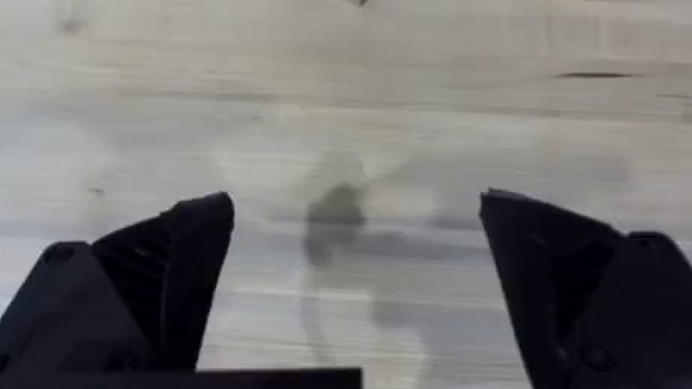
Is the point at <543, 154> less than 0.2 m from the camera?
No.
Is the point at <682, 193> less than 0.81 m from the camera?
Yes.
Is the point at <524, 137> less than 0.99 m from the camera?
Yes.
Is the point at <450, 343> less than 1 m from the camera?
Yes.
